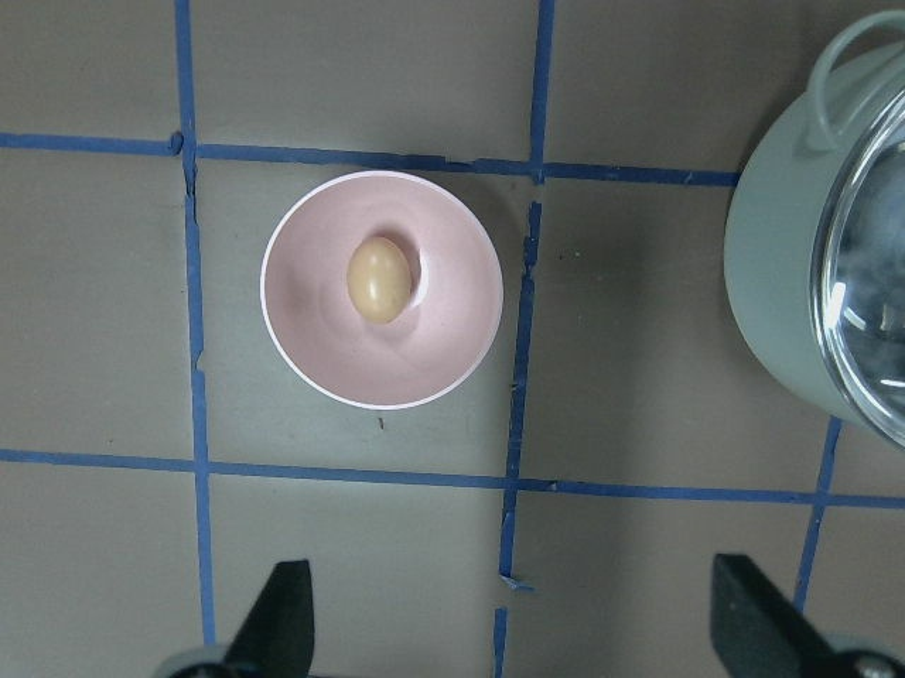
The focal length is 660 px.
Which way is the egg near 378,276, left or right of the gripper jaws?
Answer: Left
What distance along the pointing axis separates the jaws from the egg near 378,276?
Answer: 28.0 centimeters
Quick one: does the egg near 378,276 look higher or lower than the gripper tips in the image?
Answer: Higher
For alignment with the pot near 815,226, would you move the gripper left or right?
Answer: Right
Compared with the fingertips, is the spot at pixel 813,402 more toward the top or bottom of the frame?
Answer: Top
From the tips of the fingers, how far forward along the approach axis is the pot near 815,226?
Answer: 18.3 centimeters
